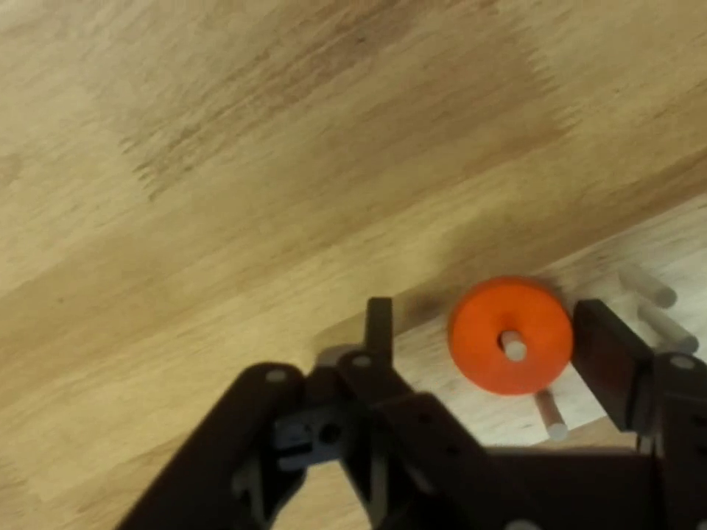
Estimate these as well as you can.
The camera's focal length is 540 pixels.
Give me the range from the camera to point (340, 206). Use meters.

0.179

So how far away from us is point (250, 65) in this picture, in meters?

0.174

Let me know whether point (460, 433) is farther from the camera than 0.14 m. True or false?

False.

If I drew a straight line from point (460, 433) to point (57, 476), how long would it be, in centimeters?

19.6

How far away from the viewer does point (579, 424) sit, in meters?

0.182

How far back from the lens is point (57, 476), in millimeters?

222

